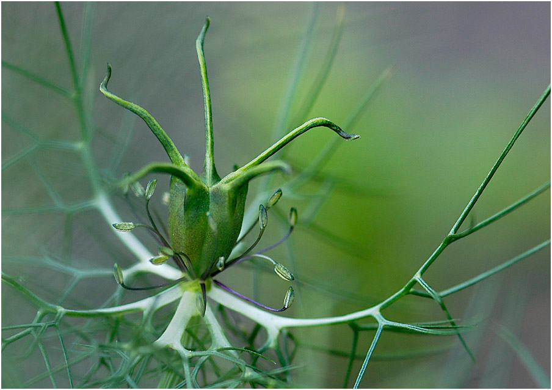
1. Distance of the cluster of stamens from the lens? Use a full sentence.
From the lens, the cluster of stamens is about 8.4 cm away.
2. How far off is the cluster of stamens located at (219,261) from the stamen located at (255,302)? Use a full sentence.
The estimated distance from the cluster of stamens located at (219,261) to the stamen located at (255,302) is 0.7 cm.
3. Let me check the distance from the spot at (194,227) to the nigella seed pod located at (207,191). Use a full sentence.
The segment joining the spot at (194,227) and the nigella seed pod located at (207,191) has a length of 0.4 cm.
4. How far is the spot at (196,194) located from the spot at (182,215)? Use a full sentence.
The real-world distance between the spot at (196,194) and the spot at (182,215) is approximately 0.3 cm.
